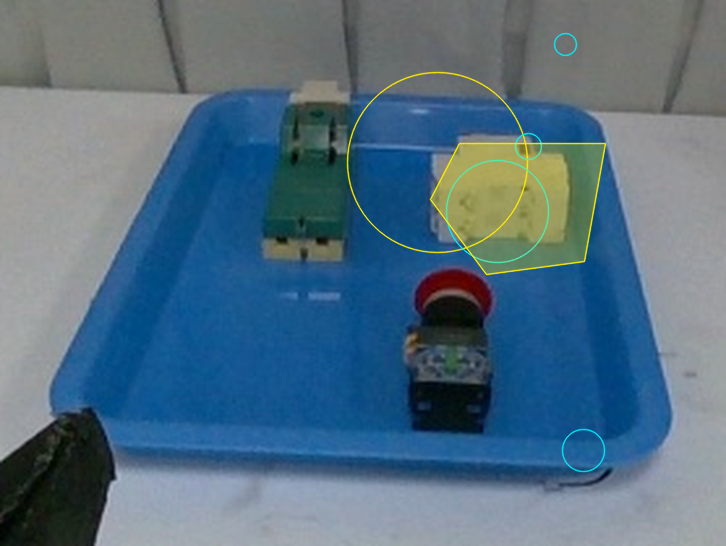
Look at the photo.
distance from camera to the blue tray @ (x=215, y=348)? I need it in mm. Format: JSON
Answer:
{"value_mm": 519}
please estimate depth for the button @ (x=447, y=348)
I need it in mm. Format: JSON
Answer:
{"value_mm": 467}
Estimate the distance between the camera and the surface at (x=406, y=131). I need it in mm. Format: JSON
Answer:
{"value_mm": 679}
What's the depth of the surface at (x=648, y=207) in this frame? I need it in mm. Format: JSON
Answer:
{"value_mm": 629}
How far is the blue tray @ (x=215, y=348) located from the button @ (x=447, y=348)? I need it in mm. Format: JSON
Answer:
{"value_mm": 121}
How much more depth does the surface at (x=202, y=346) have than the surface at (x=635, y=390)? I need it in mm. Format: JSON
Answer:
{"value_mm": 74}
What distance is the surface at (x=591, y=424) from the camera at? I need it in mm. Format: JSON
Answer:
{"value_mm": 473}
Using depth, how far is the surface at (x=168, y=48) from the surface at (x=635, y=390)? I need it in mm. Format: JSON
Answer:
{"value_mm": 431}
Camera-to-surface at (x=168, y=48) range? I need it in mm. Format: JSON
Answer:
{"value_mm": 727}
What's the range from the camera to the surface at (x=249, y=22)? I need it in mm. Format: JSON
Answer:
{"value_mm": 704}
